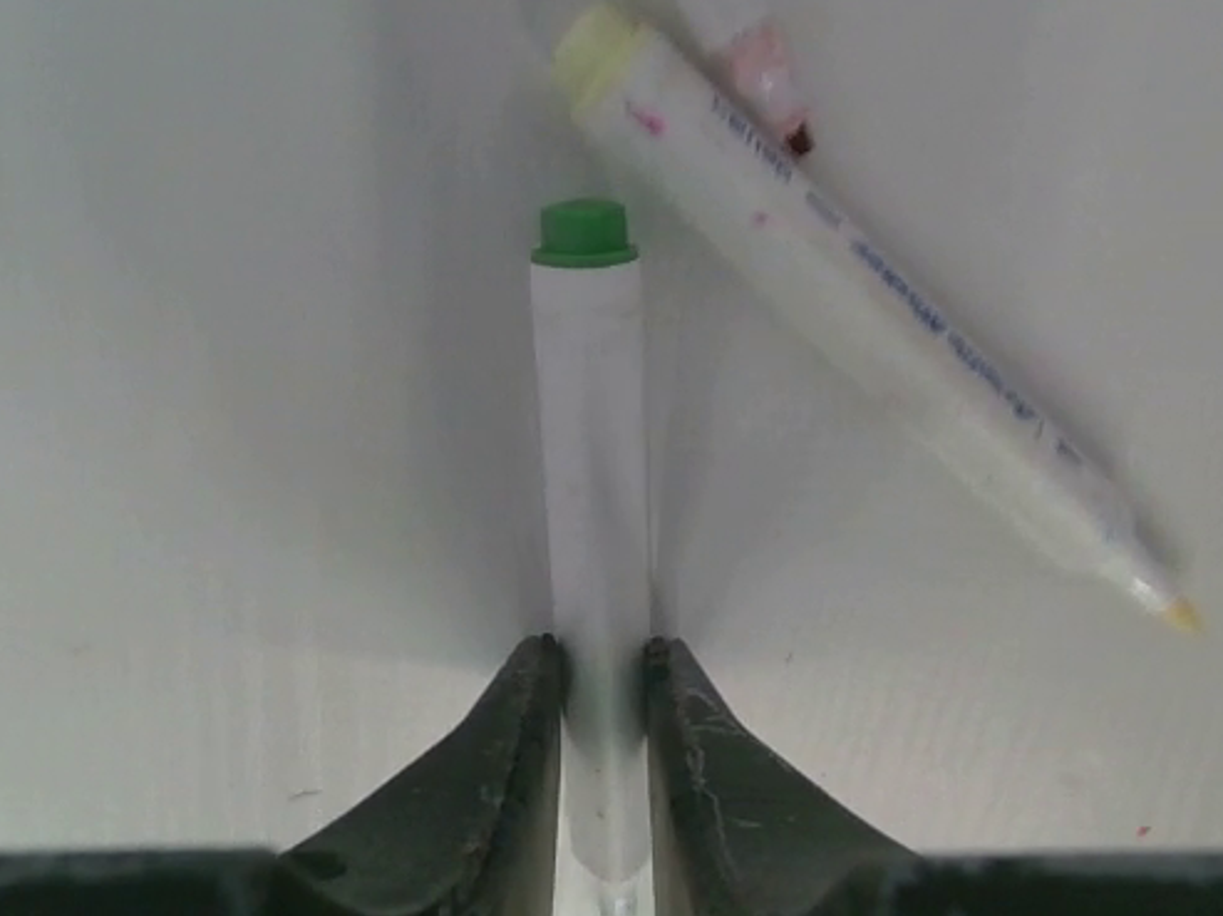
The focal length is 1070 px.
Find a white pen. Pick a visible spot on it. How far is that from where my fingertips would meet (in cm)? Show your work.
Where the fingertips would meet: at (604, 660), depth ≈ 14.9 cm
White pen: at (666, 125), depth ≈ 11.7 cm
Ahead = object depth − fingertip depth = 11.7 − 14.9 = -3.2 cm
Right of the fingertips ≈ 0.7 cm
Down from the fingertips ≈ -6.2 cm
Straight-line distance = √(ahead² + right² + down²) = √((-3.2)² + 0.7² + (-6.2)²) = 7.0 cm
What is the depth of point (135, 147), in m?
0.12
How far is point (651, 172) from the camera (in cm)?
11.8
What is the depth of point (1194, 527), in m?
0.14
